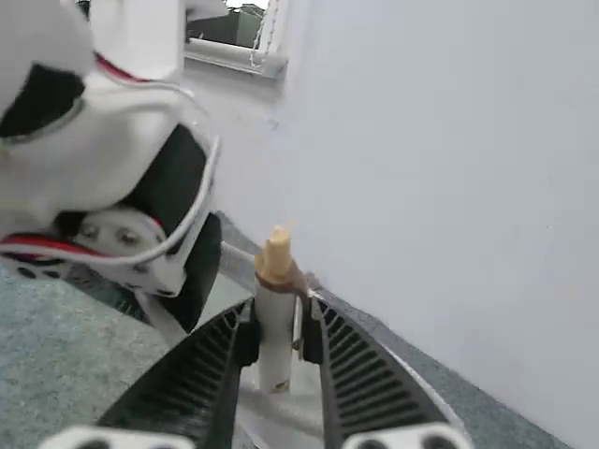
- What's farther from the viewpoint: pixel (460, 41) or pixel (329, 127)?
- Pixel (329, 127)
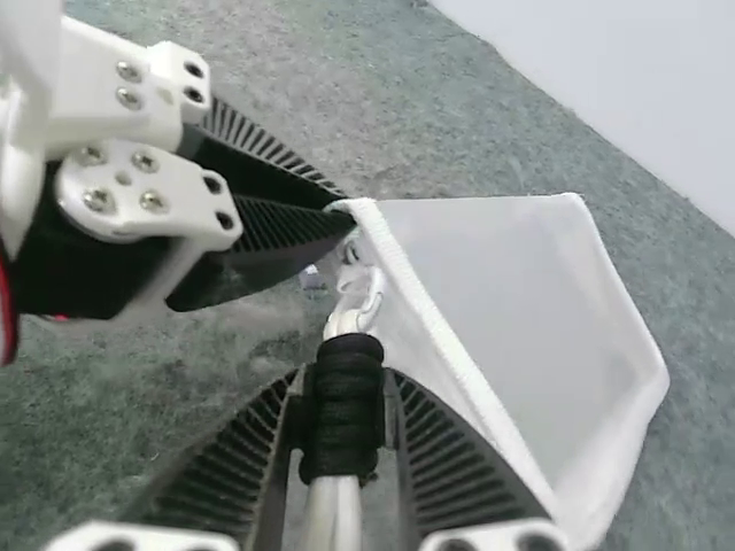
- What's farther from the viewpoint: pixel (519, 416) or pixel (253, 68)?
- Pixel (253, 68)
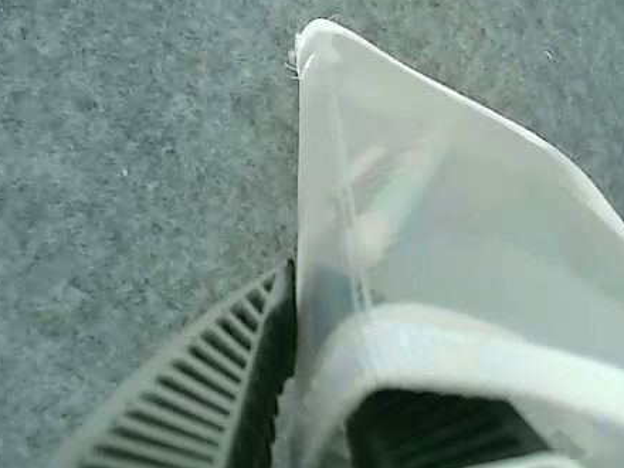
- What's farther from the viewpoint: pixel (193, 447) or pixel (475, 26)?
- Pixel (475, 26)
